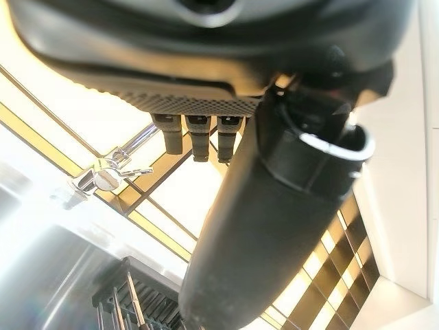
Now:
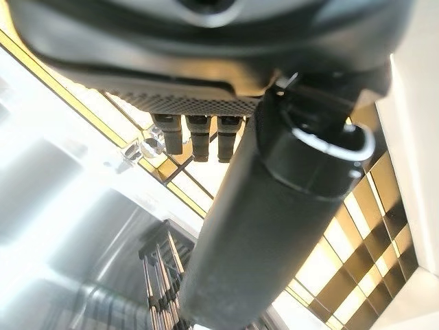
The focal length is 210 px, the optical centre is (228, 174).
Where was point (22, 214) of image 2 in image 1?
out of view
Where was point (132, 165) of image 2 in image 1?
[85, 197]
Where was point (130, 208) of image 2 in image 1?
[81, 247]
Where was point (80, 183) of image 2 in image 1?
[18, 221]
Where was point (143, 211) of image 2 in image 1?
[97, 249]
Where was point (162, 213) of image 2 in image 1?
[121, 250]
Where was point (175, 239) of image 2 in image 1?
[135, 280]
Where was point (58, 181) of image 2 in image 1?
out of view
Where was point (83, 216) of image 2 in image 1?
[21, 261]
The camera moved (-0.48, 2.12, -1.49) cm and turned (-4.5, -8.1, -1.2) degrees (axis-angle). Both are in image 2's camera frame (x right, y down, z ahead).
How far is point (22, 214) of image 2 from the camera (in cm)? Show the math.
Match in image 1: out of view, so can't triangulate
Estimated depth ≈ 34.1 cm
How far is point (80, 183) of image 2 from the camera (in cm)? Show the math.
Match in image 1: (18, 221)
Lens distortion: small
Corrected for the turn = (18, 221) rotated by (4.5, 8.1, 1.2) degrees = (72, 196)
Shift in y = 196 − 183 = 13 px
Pixels from centre = 196 − 174 = 22 px
Depth = (focal length × move down − pixels from centre × move ahead) / shift = (210 × 2.12 − 22 × (-1.49)) / 13 = (445.2 − (-32.78)) / 13 = 477.98 / 13 = 36.8 cm
